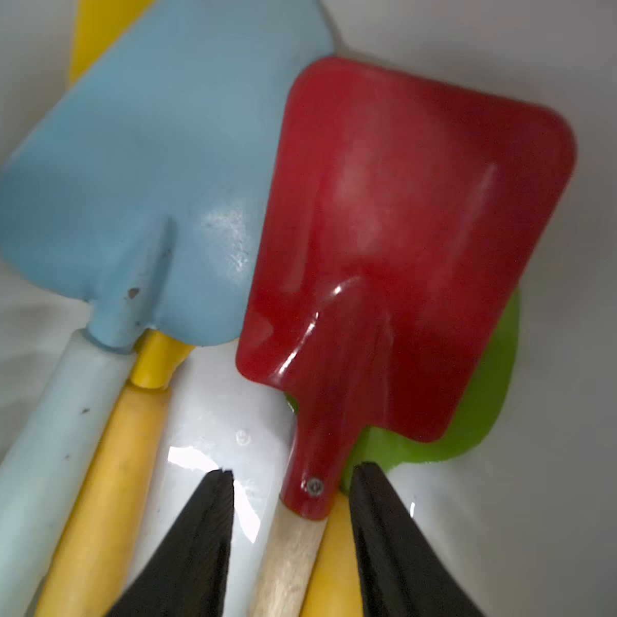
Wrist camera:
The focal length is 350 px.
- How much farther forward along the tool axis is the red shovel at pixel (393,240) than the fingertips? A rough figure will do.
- 3 cm ahead.
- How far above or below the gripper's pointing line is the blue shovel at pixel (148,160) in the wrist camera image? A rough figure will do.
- Nudge it 8 cm up.
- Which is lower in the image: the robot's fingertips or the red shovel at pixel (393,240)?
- In the image, the robot's fingertips appear lower than the red shovel at pixel (393,240).
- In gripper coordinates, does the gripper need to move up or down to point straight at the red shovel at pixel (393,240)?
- Go up.
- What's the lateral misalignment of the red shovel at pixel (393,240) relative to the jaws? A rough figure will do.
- 3 cm to the right, roughly.
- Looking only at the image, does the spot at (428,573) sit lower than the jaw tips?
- Yes.
